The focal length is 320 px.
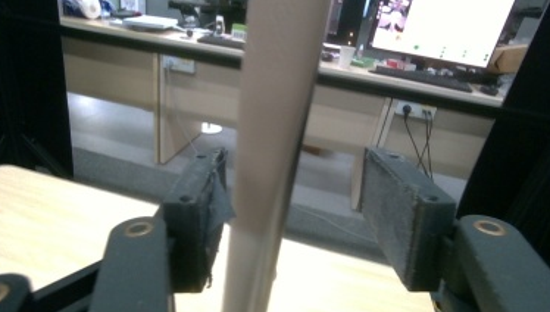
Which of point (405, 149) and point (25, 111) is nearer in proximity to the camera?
point (25, 111)

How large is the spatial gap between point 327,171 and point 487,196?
2.977 feet

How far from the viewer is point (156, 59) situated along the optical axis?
1.48 meters

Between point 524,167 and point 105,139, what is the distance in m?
2.04

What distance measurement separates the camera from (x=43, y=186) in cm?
54.9

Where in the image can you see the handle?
(275, 121)

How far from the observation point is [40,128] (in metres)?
1.28

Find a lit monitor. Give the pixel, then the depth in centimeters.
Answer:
(443,19), 154.6 centimeters

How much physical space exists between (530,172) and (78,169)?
194.0 cm

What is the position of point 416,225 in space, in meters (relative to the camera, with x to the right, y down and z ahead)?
(0.033, 0.016, 0.075)

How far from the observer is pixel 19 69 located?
1173 millimetres

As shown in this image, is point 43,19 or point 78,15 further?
point 78,15

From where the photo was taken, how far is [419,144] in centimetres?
146.8

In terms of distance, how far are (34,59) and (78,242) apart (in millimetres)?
1057

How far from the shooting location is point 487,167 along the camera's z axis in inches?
43.80

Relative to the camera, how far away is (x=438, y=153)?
4.837ft

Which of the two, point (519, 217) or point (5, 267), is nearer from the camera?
point (5, 267)

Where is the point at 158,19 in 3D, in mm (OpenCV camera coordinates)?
(-640, -744, 1710)

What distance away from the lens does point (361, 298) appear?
1.471 feet
